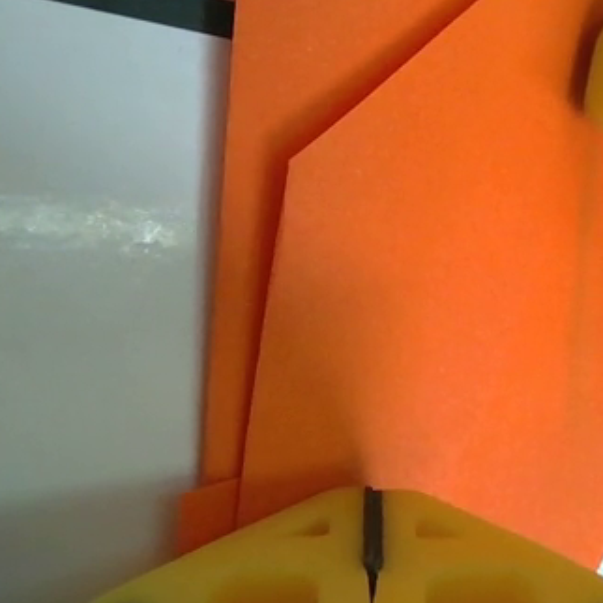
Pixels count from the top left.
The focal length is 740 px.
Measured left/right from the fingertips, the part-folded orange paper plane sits 10 mm to the right.
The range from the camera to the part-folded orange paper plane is 101 mm.
